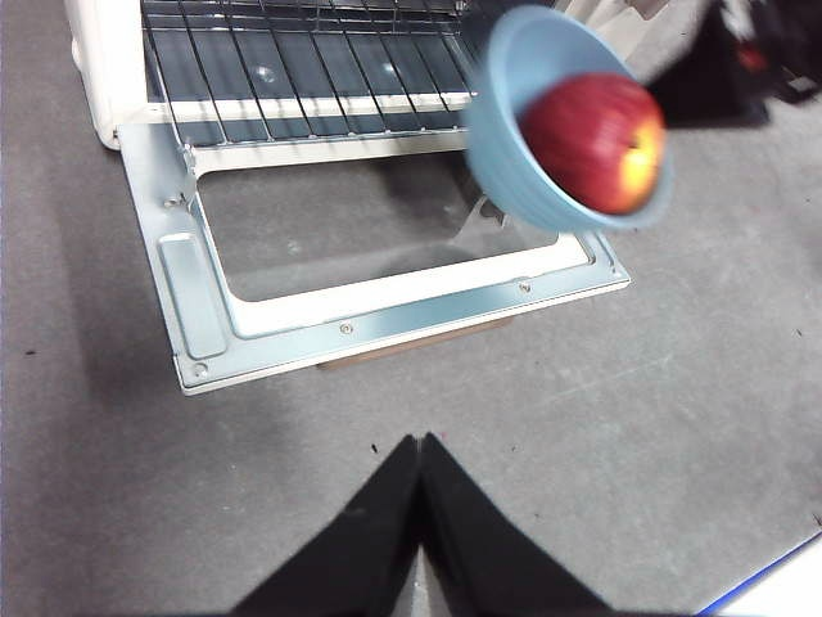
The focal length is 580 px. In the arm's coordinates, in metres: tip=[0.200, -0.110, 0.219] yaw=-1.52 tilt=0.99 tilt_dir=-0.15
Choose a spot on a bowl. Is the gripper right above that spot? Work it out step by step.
Bowl: at (514, 142)
Going straight down, the gripper lands at: (301, 601)
Offset right in the picture ~ 0.058 m
Offset up in the picture ~ 0.167 m
Picture right, in the arm's axes = (cos(yaw), sin(yaw)) = (cos(-1.52), sin(-1.52)) = (0.051, -0.999)
Picture up, in the arm's axes = (-sin(yaw), cos(yaw)) = (0.999, 0.051)
Move = offset right * picture right + offset up * picture up = 0.058 * (0.051, -0.999) + 0.167 * (0.999, 0.051) = (0.170, -0.049) m
Goal = tip + move = (0.200, -0.110) + (0.170, -0.049) = (0.370, -0.159) m
Distance to move = sqrt(0.170**2 + (-0.049)**2) = 0.177 m
Lined up (within 0.02 m)? 0.177 >= 0.02, so no
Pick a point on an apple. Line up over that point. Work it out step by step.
Apple: at (591, 142)
Going straight down, the gripper lands at: (301, 601)
Offset right in the picture ~ 0.098 m
Offset up in the picture ~ 0.179 m
Picture right, in the arm's axes = (cos(yaw), sin(yaw)) = (cos(-1.52), sin(-1.52)) = (0.051, -0.999)
Picture up, in the arm's axes = (-sin(yaw), cos(yaw)) = (0.999, 0.051)
Move = offset right * picture right + offset up * picture up = 0.098 * (0.051, -0.999) + 0.179 * (0.999, 0.051) = (0.184, -0.089) m
Goal = tip + move = (0.200, -0.110) + (0.184, -0.089) = (0.384, -0.199) m
Distance to move = sqrt(0.184**2 + (-0.089)**2) = 0.204 m
Lined up already (within 0.02 m)? 0.204 >= 0.02, so no
